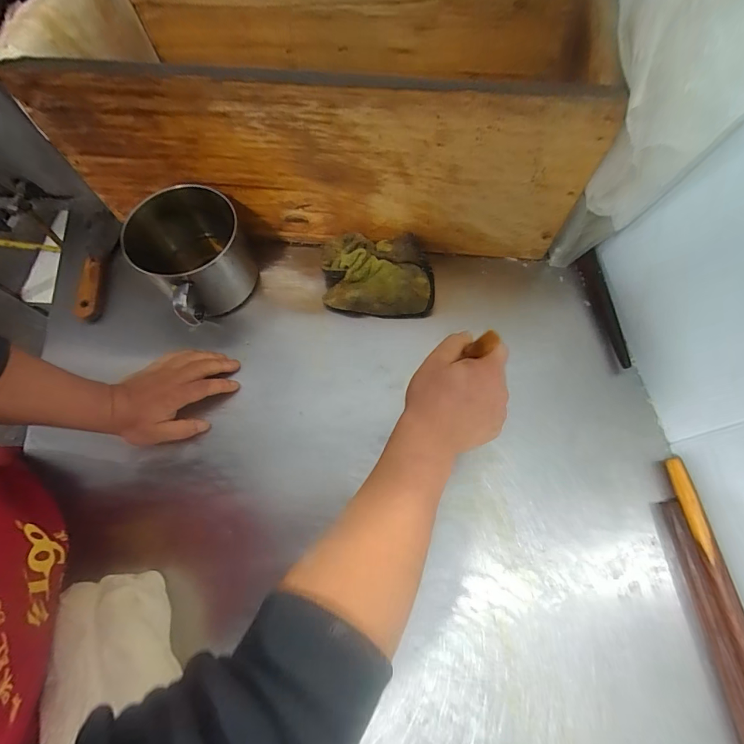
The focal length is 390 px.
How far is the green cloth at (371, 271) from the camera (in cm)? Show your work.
Edges: (324, 275), (433, 275)
Physical size ≈ 15.3 cm
Apparent size = 433 - 324 = 109 px
Depth = focal length * physical size / apparent size = 390 * 15.3 / 109 = 54.7 cm
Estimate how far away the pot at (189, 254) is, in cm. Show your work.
Edges: (147, 197), (245, 302)
Physical size ≈ 19.2 cm
Apparent size = sqrt((245 - 147)^2 + (302 - 197)^2) = 144 px
Depth = focal length * physical size / apparent size = 390 * 19.2 / 144 = 52.0 cm
